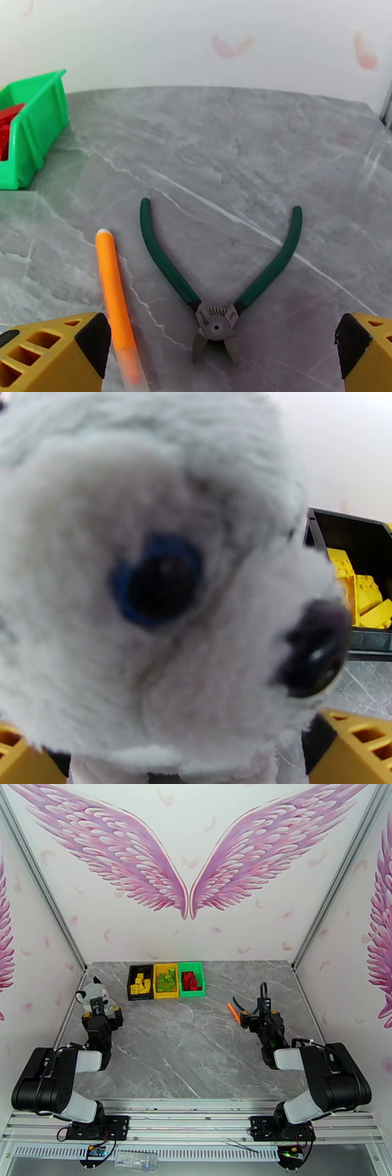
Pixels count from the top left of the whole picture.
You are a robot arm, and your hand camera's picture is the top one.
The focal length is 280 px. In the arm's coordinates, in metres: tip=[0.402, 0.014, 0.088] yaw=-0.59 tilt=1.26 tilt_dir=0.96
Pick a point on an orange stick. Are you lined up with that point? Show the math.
Orange stick: pixel (112, 283)
Going straight down, the gripper lands at: (219, 366)
Gap right in the picture ≈ -0.076 m
Gap up in the picture ≈ 0.050 m
Picture right, in the arm's axes = (cos(yaw), sin(yaw)) = (cos(-0.59), sin(-0.59)) = (0.831, -0.556)
Picture up, in the arm's axes = (-sin(yaw), cos(yaw)) = (0.556, 0.831)
Move = gap right × picture right + gap up × picture up = -0.076 × (0.831, -0.556) + 0.050 × (0.556, 0.831) = (-0.035, 0.084) m
Target = tip + move = (0.402, 0.014) + (-0.035, 0.084) = (0.367, 0.098) m
Length of the move = √((-0.035)² + 0.084²) = 0.091 m
Lined up (within 0.02 m)? 0.091 ≥ 0.02, so no
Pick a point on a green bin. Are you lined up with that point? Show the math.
Green bin: pixel (34, 122)
Going straight down, the gripper lands at: (219, 366)
Gap right in the picture ≈ -0.213 m
Gap up in the picture ≈ 0.201 m
Picture right, in the arm's axes = (cos(yaw), sin(yaw)) = (cos(-0.59), sin(-0.59)) = (0.831, -0.556)
Picture up, in the arm's axes = (-sin(yaw), cos(yaw)) = (0.556, 0.831)
Move = gap right × picture right + gap up × picture up = -0.213 × (0.831, -0.556) + 0.201 × (0.556, 0.831) = (-0.065, 0.285) m
Target = tip + move = (0.402, 0.014) + (-0.065, 0.285) = (0.337, 0.299) m
Length of the move = √((-0.065)² + 0.285²) = 0.292 m
Lined up (within 0.02 m)? 0.292 ≥ 0.02, so no
